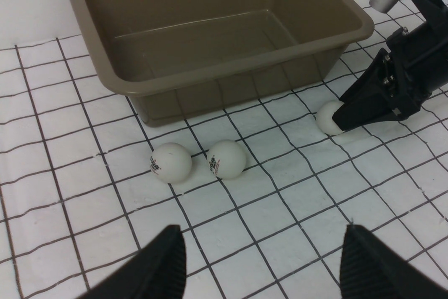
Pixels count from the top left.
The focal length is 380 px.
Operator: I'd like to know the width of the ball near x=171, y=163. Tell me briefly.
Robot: Width-wise, the ball near x=171, y=163 comes in at 3.9cm.
